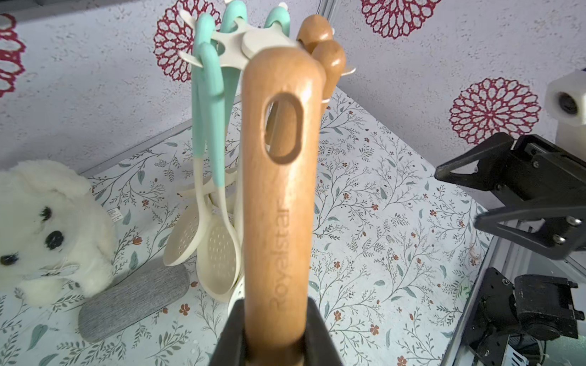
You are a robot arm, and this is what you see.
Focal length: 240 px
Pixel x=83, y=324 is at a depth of 33.5 cm.
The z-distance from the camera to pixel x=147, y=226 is 44.6 cm.
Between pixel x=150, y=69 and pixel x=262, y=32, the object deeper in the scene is pixel x=150, y=69.
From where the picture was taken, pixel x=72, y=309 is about 36.2 cm away.
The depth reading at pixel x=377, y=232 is 55.6 cm.
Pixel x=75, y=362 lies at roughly 33.4 cm from the camera.
